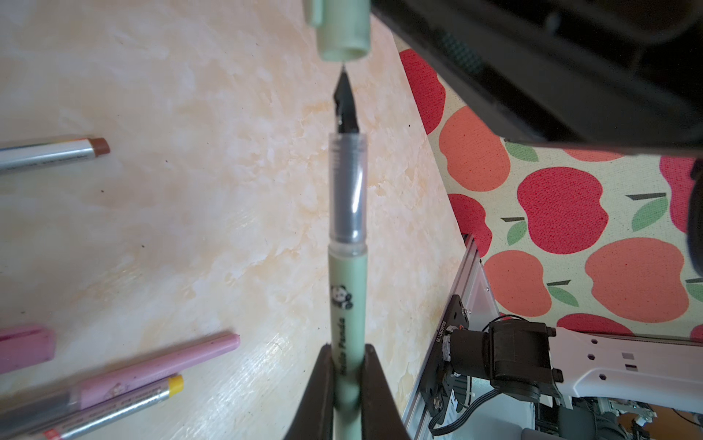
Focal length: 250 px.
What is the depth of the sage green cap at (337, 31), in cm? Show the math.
True span ≈ 1.3 cm
Edges: (316, 31), (370, 31)
Span in pixels = 370 − 316 = 54 px
Distance = focal length × true span / span in pixels = 250 × 1.3 / 54 = 6.0 cm
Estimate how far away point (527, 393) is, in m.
0.306
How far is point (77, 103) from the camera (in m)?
0.147
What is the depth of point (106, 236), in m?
0.146
